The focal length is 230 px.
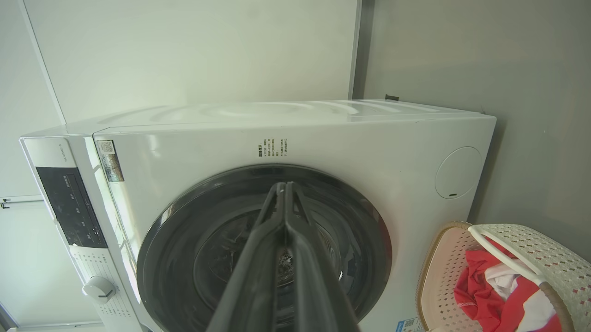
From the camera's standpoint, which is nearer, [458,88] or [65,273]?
[458,88]

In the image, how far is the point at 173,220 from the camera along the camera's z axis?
1.232 ft

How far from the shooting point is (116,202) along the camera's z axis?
0.383 metres

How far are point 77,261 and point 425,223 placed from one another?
724 millimetres

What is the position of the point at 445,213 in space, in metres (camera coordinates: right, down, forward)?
(0.321, 0.065, 0.480)

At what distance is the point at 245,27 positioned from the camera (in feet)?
2.597

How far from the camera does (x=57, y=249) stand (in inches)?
34.98

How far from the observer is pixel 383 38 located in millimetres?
849

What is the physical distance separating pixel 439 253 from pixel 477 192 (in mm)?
185

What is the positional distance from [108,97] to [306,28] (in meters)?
0.754

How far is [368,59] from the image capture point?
943 mm

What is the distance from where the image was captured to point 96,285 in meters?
0.436

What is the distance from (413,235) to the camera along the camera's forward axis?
1.605ft

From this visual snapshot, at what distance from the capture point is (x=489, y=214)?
0.481 meters

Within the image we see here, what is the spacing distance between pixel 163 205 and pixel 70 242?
0.754 ft

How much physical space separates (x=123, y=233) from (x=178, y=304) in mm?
176

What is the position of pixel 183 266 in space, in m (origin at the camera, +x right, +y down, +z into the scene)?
(-0.215, 0.159, 0.428)

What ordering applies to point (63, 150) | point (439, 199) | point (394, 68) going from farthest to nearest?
1. point (394, 68)
2. point (439, 199)
3. point (63, 150)

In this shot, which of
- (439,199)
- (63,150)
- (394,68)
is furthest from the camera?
(394,68)

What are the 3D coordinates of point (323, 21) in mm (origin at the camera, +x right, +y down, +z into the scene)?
(104, -601, 833)

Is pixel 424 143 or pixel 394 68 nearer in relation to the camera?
pixel 424 143

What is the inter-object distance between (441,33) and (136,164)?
76.6 centimetres

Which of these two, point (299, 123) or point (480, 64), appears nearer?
point (299, 123)
